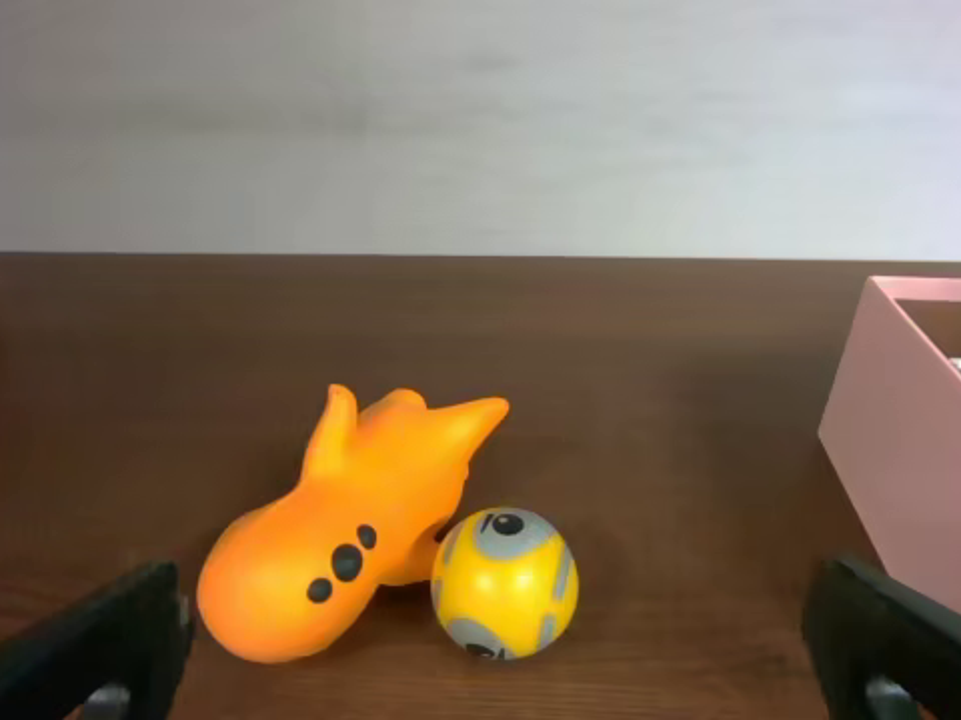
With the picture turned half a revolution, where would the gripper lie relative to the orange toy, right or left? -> left
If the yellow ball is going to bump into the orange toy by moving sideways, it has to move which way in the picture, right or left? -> left
